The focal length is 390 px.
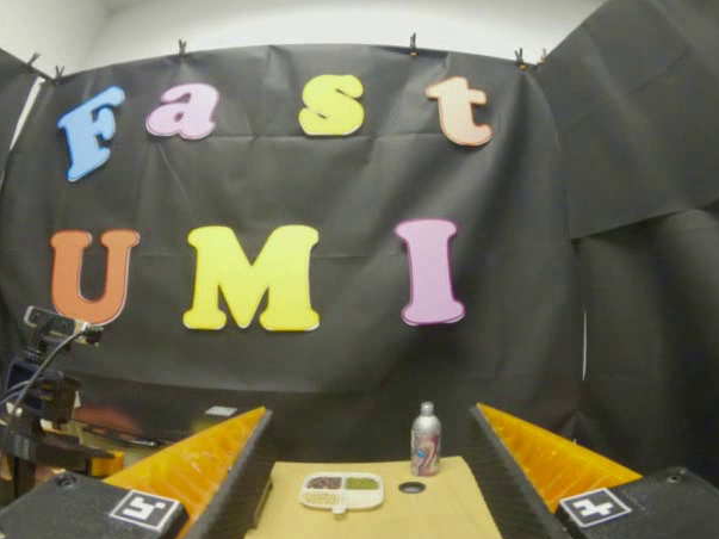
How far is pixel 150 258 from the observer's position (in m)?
0.939

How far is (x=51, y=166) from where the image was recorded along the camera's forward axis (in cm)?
87.7

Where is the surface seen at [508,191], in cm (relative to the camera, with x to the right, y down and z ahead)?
(44.1, -26.1, 105.2)

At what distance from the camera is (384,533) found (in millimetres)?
501

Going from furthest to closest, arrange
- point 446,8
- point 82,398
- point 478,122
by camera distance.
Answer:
point 446,8
point 478,122
point 82,398

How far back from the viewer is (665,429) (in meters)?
0.596

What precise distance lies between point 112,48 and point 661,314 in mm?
2320

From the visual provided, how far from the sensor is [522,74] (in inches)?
44.62

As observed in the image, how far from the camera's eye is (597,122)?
87.0 cm

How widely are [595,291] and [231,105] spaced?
1.242 meters

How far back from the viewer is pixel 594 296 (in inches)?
36.41

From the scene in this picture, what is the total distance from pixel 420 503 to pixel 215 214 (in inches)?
36.91

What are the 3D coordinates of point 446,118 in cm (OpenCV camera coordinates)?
(26.9, -52.8, 107.9)

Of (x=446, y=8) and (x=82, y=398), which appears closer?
(x=82, y=398)

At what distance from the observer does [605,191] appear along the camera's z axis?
0.876 metres

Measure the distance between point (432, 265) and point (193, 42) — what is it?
1241 millimetres

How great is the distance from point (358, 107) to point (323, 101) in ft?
0.358

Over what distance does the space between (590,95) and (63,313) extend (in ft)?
5.560

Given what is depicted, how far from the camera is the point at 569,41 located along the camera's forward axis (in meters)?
0.910

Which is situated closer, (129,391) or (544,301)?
(129,391)

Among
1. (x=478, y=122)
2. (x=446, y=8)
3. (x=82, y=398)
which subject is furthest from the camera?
(x=446, y=8)

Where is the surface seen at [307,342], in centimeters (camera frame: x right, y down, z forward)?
(-13.2, 21.0, 94.4)
